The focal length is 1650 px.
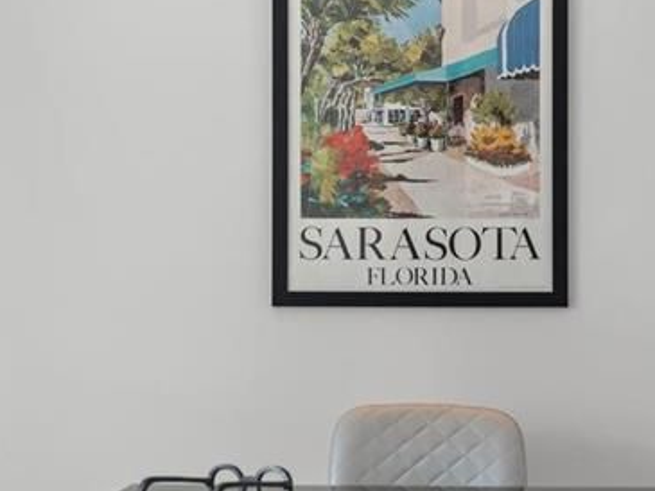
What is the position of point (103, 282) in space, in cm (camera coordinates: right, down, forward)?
(-52, 9, 390)

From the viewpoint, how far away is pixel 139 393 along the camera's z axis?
3892mm

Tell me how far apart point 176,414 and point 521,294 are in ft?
2.79

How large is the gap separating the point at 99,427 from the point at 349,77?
1.00 meters

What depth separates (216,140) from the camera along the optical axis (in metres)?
3.90

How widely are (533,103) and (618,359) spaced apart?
24.7 inches

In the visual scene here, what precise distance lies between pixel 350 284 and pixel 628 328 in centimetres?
66

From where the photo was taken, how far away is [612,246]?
3.81 m

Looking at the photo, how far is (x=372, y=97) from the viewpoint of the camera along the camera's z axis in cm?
386

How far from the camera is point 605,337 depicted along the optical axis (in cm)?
380

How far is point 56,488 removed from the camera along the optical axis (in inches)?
154

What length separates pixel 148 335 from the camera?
3893 millimetres

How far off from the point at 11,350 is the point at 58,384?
0.44ft

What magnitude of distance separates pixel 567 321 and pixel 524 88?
0.55 m

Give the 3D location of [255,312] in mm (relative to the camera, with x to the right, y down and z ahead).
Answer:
(-165, 157, 3874)

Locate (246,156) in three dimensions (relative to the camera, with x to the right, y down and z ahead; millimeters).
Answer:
(-186, -207, 3890)

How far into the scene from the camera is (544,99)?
3.82 metres

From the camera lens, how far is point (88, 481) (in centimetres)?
390
